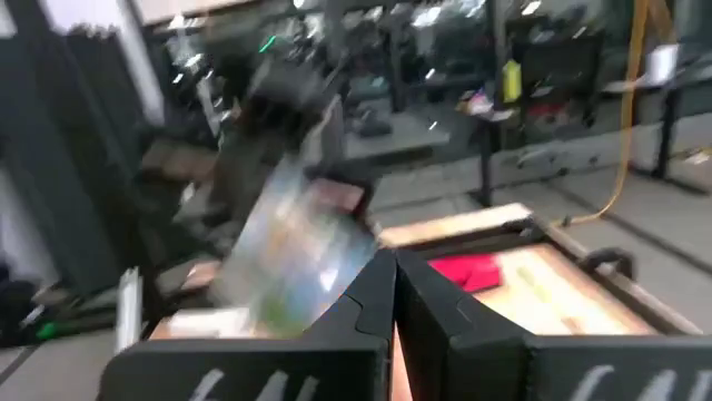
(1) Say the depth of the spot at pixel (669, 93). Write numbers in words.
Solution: Two hundred eighteen centimetres
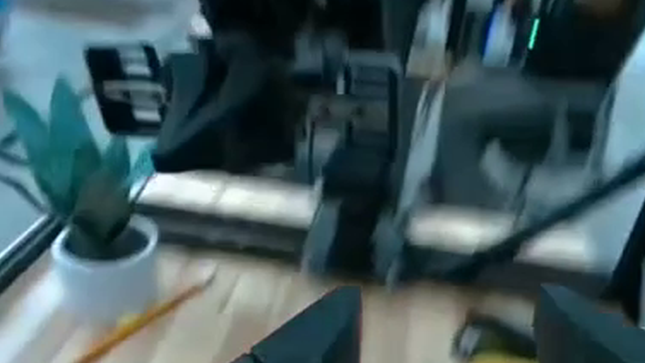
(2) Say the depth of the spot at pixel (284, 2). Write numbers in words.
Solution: Twenty-nine centimetres
